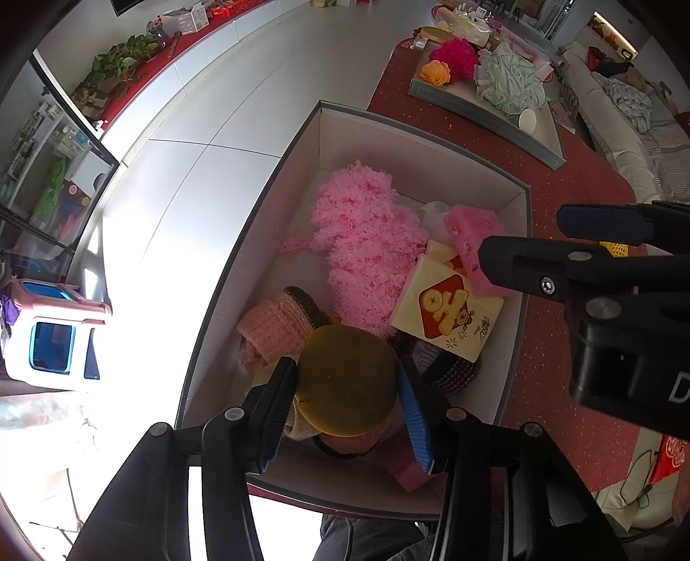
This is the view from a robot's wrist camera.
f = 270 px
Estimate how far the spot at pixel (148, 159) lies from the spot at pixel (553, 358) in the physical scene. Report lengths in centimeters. 152.1 cm
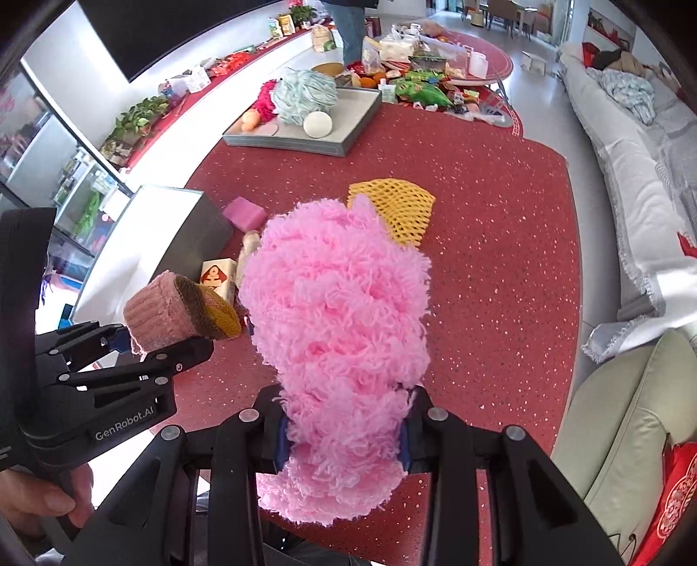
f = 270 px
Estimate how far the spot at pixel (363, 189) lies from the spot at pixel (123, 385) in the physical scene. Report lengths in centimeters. 33.8 cm
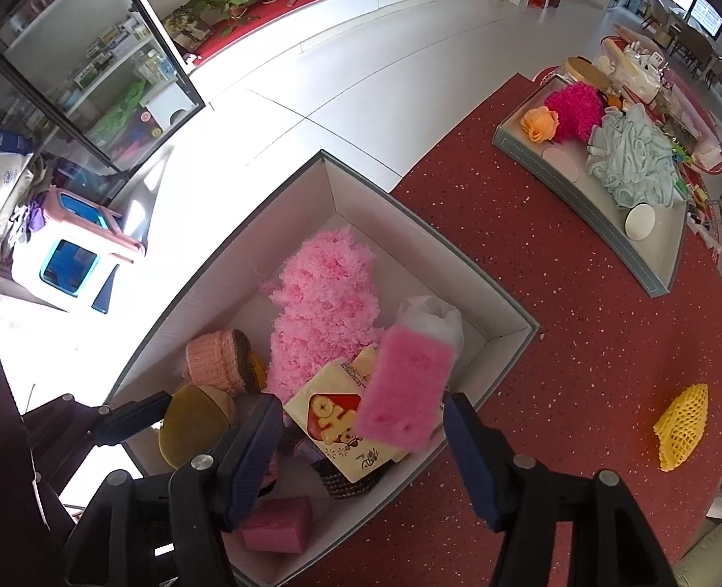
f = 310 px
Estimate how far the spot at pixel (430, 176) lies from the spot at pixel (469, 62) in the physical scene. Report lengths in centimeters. 133.7 cm
